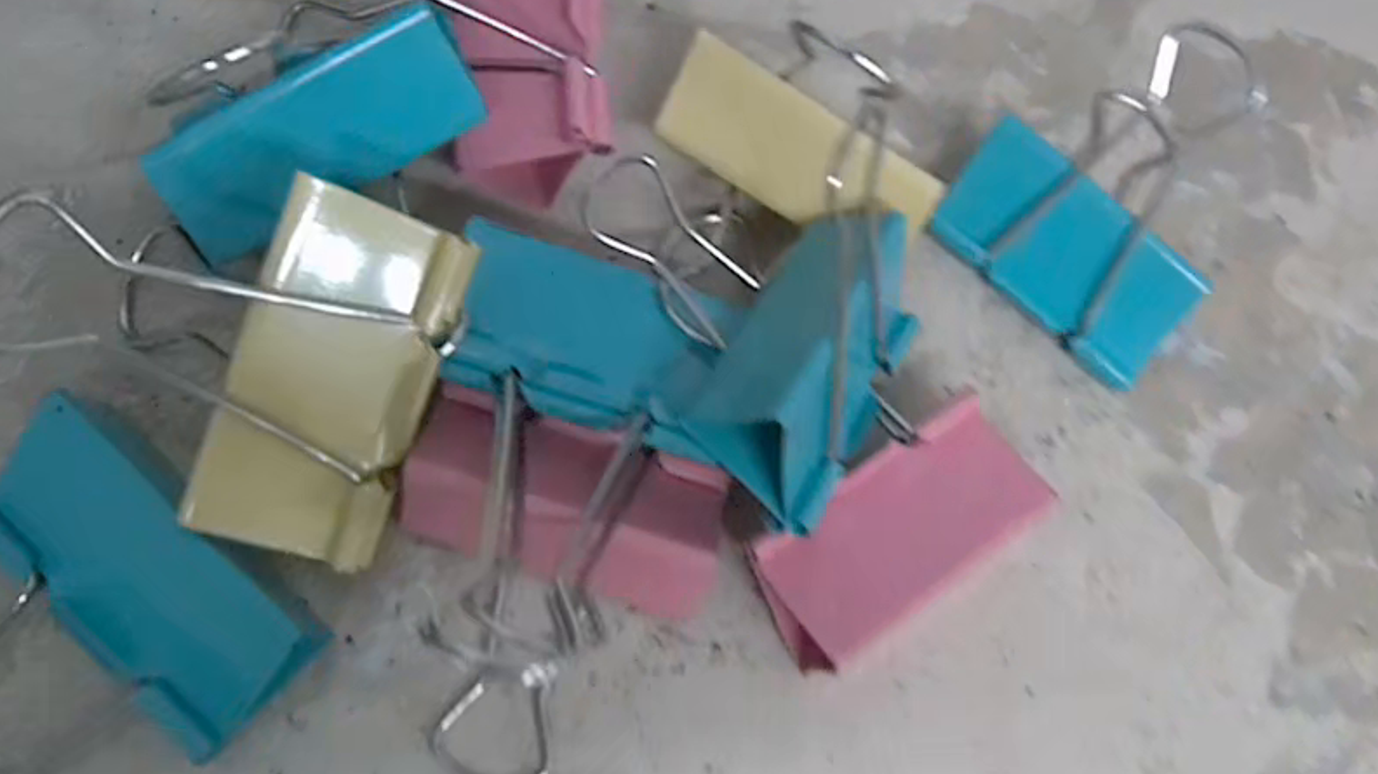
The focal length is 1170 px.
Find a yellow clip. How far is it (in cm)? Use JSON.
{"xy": [338, 376], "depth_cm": 18.0}
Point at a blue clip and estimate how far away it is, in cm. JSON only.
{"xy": [385, 93], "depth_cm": 19.2}
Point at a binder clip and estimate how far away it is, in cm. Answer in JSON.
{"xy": [152, 593], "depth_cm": 17.6}
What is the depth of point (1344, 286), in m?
0.258
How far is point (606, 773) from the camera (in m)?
0.196
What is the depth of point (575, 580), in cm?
20.0
